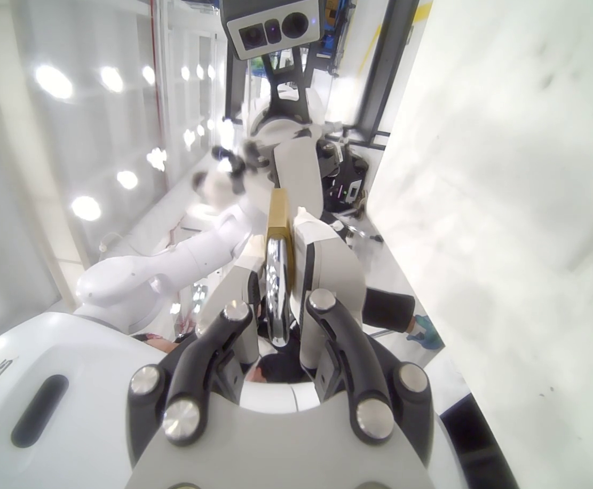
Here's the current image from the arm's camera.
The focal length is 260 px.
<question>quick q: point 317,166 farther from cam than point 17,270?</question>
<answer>No</answer>
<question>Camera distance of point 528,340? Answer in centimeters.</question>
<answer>19.0 cm</answer>
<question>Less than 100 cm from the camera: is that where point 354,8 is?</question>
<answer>No</answer>
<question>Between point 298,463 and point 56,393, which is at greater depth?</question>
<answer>Point 56,393</answer>
